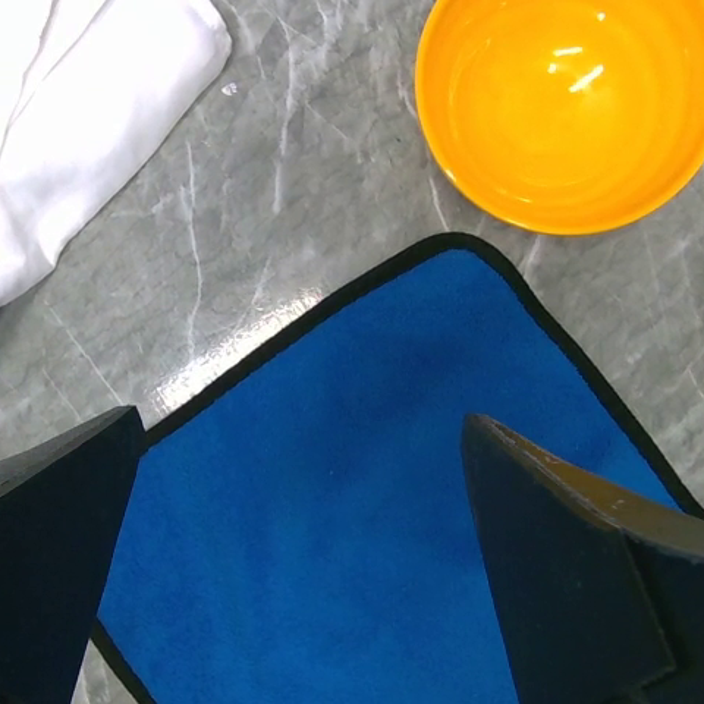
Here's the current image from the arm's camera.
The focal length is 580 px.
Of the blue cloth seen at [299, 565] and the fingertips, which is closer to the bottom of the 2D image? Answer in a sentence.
The blue cloth seen at [299, 565] is closer to the bottom edge than the fingertips.

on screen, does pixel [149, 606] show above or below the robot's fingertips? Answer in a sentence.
Pixel [149, 606] appears below the robot's fingertips in the shot.

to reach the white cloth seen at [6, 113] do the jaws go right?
no

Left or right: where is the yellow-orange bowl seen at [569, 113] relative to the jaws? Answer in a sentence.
In this image, the yellow-orange bowl sits on the gripper's right.

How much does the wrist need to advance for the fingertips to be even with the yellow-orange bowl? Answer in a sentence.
Measured along the approach axis, the fingertips are short of the yellow-orange bowl by 0.173 meters.

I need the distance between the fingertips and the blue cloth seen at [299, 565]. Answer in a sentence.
Measured from the fingertips, the blue cloth seen at [299, 565] is 0.162 meters away.

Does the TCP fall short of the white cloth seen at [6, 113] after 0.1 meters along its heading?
yes

